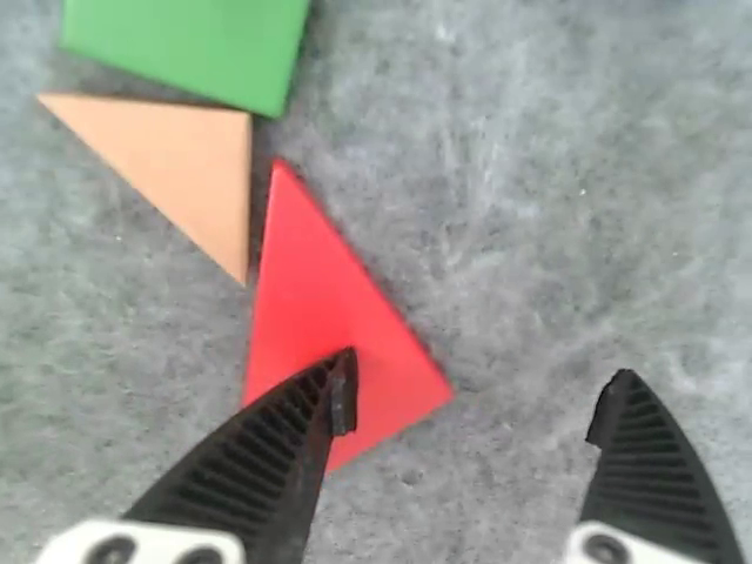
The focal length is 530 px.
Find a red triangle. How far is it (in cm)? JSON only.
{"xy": [315, 308], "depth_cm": 11.5}
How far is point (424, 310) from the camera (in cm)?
12.2
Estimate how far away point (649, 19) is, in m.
0.100
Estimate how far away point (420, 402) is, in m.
0.128
